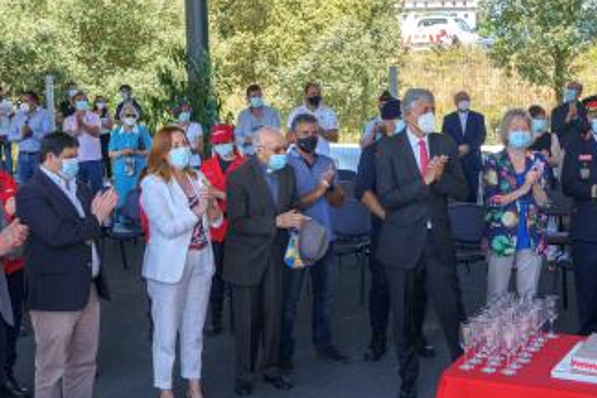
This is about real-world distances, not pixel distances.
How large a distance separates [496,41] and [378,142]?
17665 millimetres

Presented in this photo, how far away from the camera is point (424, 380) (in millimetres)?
6489

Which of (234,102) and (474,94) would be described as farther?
(234,102)

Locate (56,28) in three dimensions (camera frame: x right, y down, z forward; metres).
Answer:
(-6.44, -4.53, 25.87)

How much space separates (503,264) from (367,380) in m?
1.30

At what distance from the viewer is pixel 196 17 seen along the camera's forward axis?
13605 millimetres

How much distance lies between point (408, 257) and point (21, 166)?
820 centimetres

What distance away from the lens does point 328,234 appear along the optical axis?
7.17 meters

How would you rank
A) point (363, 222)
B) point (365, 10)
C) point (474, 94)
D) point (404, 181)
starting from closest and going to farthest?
point (404, 181), point (363, 222), point (474, 94), point (365, 10)

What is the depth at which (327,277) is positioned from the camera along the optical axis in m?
7.22

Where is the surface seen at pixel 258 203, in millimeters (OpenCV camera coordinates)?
(-248, 28, 6117)

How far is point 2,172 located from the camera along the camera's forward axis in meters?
7.18

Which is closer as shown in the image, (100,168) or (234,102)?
(100,168)

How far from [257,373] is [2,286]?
2212 mm

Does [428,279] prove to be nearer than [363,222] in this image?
Yes

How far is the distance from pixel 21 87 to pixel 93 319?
69.8 feet

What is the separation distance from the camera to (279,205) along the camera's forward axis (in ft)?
21.2

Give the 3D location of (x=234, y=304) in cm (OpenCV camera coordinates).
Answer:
(-41, 69, 638)

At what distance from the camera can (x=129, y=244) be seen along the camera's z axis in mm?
11758

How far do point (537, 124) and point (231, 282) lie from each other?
5.36 meters

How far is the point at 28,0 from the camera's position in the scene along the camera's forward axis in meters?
26.4

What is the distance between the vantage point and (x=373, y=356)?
23.2 ft

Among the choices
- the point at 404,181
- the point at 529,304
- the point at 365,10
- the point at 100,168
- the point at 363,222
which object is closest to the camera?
the point at 529,304
